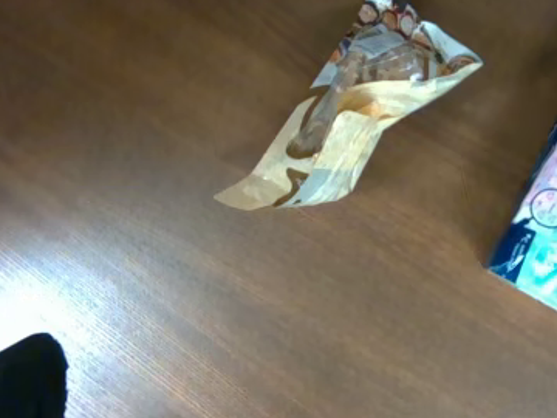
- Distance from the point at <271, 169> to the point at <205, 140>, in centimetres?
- 6.9cm.
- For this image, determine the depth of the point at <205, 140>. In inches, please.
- 17.6in.
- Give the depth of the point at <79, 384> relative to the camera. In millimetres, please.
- 462mm.
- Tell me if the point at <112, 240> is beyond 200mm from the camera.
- Yes.
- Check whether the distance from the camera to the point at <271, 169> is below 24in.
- Yes.
